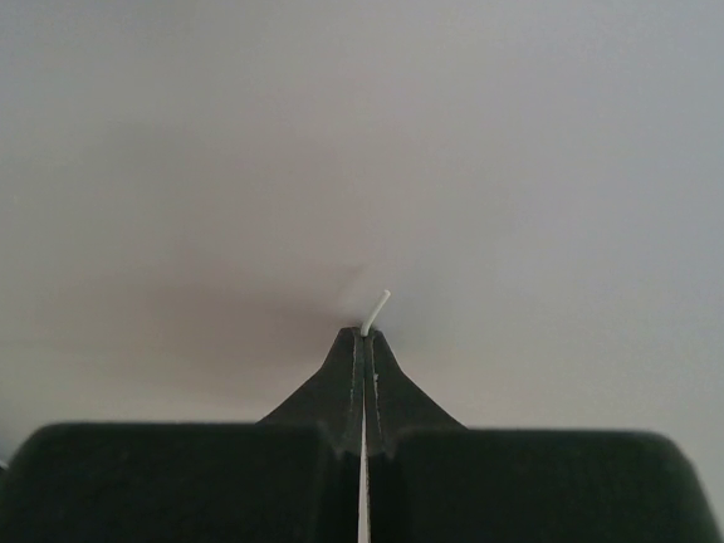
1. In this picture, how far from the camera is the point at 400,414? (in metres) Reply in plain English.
The point at 400,414 sits about 0.081 m away.
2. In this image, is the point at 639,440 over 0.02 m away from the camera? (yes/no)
yes
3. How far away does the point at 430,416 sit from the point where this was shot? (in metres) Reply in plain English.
Around 0.081 m.
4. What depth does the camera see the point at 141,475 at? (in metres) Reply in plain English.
Approximately 0.030 m.
